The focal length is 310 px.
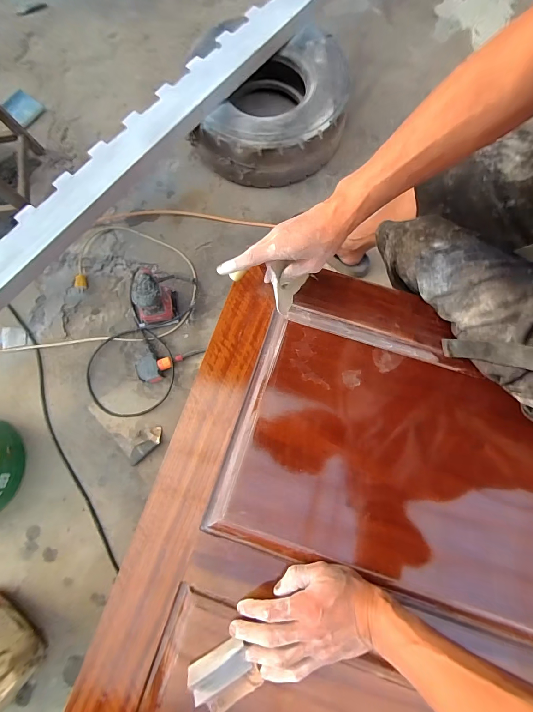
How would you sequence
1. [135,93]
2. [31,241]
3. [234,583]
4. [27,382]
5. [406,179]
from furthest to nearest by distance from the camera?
[135,93], [27,382], [31,241], [234,583], [406,179]

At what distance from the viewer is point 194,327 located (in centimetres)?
91.2

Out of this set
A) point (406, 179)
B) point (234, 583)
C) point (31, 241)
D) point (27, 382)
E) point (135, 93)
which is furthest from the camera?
point (135, 93)

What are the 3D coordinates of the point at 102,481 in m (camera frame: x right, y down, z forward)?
(-0.422, 0.324, 0.797)

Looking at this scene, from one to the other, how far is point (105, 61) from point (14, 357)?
1100mm

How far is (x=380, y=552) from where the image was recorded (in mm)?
395

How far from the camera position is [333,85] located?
0.90 meters

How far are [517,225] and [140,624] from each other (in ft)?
2.44

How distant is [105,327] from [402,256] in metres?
0.81

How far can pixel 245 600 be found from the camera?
377 mm

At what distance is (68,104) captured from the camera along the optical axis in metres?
1.03

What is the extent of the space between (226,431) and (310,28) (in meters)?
1.18

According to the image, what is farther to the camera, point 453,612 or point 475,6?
point 475,6

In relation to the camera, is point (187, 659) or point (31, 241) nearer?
point (187, 659)

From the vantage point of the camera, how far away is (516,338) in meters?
0.38

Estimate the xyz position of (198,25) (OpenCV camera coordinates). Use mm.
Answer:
(-248, -1196, 1122)

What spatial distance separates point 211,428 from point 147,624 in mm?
238

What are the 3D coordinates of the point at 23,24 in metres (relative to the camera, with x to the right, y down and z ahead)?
(-0.854, -1.163, 1.087)

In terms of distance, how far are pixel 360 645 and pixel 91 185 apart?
1.01 m

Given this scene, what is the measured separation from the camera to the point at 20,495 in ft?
2.54

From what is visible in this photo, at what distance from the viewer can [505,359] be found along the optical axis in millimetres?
402

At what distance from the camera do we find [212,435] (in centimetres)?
43.3
